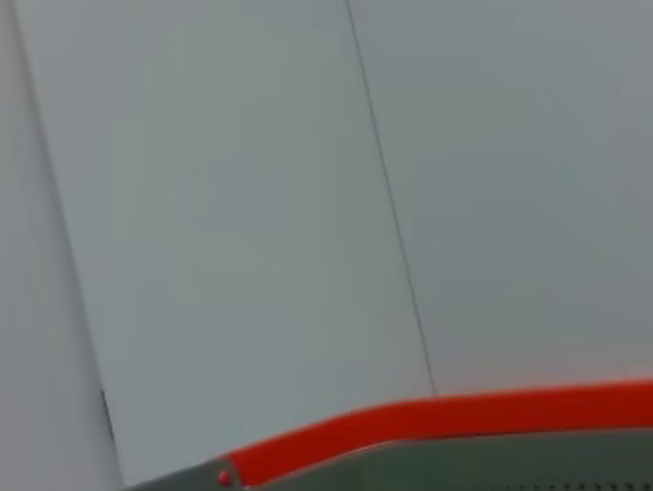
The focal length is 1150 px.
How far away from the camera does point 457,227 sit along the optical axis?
0.703 m

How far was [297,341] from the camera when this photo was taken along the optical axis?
0.826 meters

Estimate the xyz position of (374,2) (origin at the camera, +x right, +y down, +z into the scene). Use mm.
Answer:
(30, -151, 725)

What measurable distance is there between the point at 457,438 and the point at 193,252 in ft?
0.977

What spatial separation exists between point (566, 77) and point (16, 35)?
1.824ft

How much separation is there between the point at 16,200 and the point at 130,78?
0.162 meters

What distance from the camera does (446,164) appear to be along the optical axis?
0.702 meters

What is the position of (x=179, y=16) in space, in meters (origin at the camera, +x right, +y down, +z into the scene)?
(-0.109, -0.171, 0.864)

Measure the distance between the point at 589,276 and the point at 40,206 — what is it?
1.772 feet

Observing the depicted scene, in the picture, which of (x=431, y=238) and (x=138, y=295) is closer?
(x=431, y=238)

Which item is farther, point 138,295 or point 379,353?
point 138,295

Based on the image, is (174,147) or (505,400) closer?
(505,400)

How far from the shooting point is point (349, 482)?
0.706 metres

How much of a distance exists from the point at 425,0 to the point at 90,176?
15.40 inches

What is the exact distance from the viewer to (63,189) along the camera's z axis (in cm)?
100.5

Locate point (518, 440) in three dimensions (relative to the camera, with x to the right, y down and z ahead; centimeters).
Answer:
(10.9, 11.1, 65.5)

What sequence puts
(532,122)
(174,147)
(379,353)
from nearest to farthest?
(532,122)
(379,353)
(174,147)

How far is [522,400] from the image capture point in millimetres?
654

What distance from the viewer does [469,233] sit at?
697mm

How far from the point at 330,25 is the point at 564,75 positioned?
0.186 m

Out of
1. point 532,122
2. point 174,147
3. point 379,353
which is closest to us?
point 532,122

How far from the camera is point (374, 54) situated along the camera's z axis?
0.733 meters

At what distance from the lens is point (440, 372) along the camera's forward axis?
0.730m
